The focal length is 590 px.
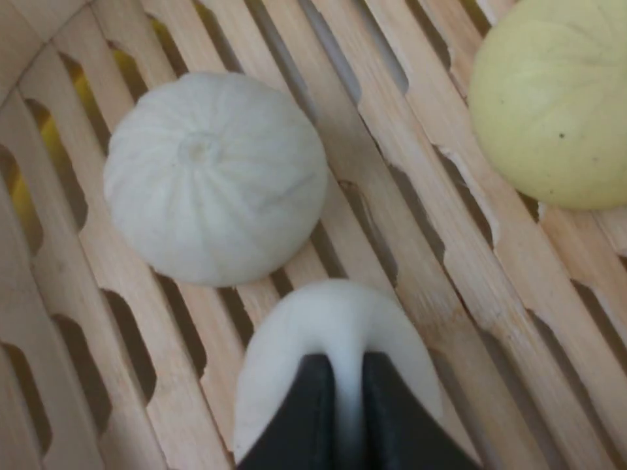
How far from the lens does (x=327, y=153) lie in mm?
172

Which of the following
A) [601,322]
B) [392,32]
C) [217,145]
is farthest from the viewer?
[392,32]

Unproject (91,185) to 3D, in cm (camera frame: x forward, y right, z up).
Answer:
(17.1, -6.3, 1.4)

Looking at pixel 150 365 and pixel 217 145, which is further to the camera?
pixel 150 365

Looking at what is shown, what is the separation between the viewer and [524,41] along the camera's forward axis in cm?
14.4

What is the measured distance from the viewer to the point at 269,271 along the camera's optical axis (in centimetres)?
14.7

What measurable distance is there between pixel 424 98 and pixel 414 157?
0.062ft

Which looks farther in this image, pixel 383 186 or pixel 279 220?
pixel 383 186

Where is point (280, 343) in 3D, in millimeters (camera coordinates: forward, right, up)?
(128, -7, -24)

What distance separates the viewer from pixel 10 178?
17.1 cm

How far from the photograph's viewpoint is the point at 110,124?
0.176m

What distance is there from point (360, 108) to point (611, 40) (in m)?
0.067

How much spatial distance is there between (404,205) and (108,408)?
3.80 inches

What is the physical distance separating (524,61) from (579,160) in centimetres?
2.7

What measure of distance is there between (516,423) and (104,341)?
0.359 feet

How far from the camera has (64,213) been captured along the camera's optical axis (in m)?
0.168

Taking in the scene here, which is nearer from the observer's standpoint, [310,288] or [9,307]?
[310,288]

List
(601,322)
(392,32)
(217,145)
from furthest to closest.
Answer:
(392,32), (601,322), (217,145)

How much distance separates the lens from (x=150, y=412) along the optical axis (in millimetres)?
153

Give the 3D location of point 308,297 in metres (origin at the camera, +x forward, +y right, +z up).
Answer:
(0.134, -0.001, -0.014)

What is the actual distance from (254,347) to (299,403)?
0.139 ft

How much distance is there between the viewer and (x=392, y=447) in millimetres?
80

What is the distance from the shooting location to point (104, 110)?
17.7 cm
